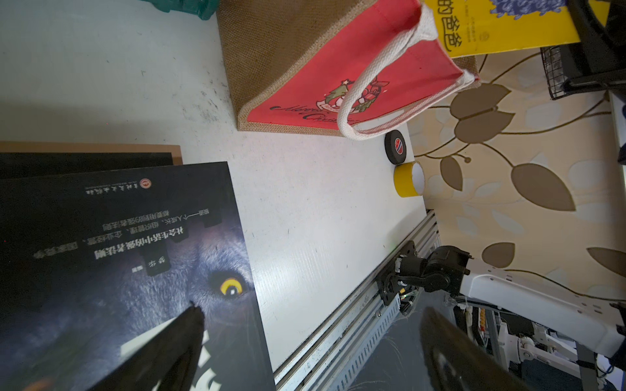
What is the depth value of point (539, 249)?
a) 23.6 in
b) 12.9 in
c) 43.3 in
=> a
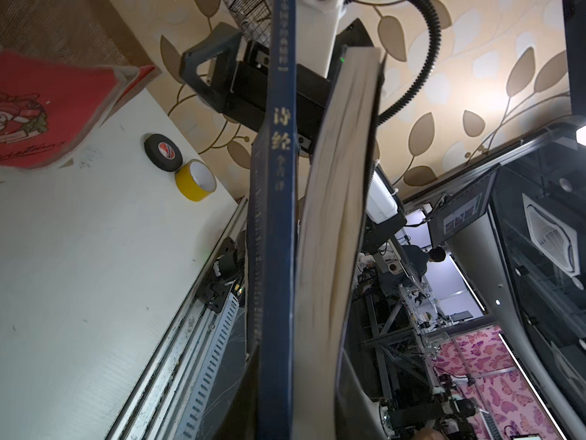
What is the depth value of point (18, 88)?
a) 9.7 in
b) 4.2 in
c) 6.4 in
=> a
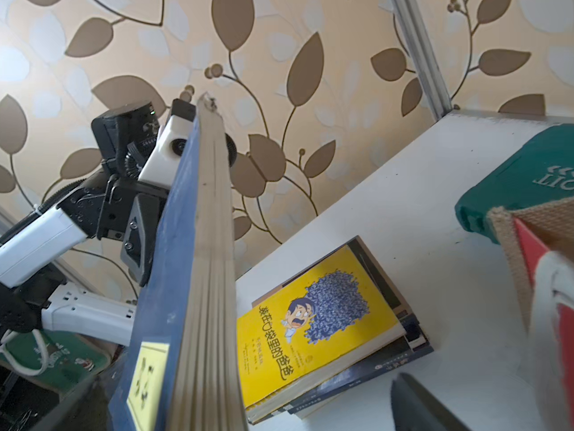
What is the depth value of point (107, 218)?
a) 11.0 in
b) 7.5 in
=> a
